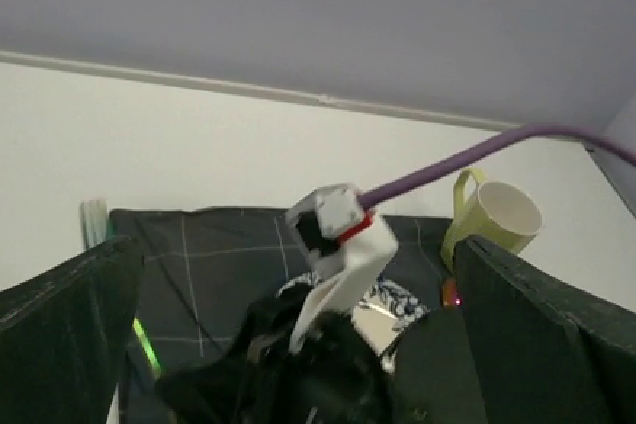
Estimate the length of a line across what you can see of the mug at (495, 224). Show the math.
Real size ≈ 9.0 cm
Endpoints: (455, 217), (537, 233)
Size in pixels = √((537 - 455)² + (233 - 217)²) = 84 px
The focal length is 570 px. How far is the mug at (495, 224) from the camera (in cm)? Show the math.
Distance = focal length · real size / size in pixels = 570 · 9.0 / 84 = 61.1 cm
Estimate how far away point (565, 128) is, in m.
1.00
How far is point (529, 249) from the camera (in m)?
0.76
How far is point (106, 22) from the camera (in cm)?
69.8
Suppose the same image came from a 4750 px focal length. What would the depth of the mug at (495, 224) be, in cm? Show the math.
Distance = focal length · real size / size in pixels = 4750 · 9.0 / 84 = 508.9 cm
